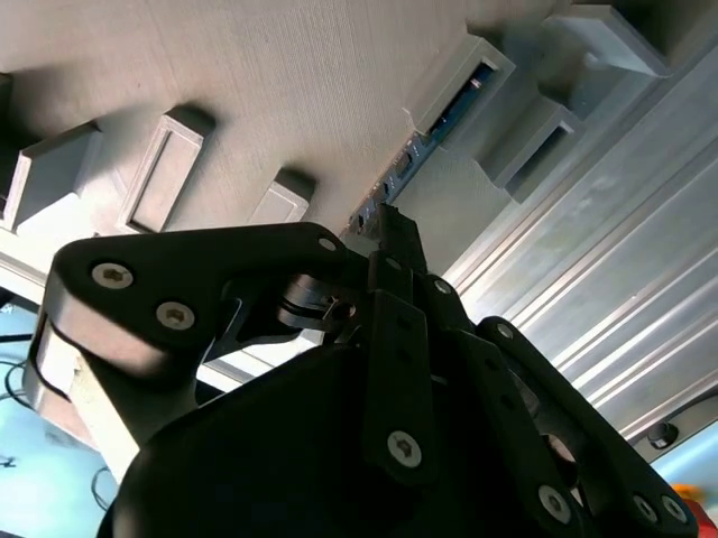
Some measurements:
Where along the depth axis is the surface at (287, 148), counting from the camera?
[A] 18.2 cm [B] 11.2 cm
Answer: [A]
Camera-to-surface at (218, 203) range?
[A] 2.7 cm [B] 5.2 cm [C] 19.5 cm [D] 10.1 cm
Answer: [C]
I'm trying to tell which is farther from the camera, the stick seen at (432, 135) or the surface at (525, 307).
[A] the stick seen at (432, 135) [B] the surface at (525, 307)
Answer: [B]
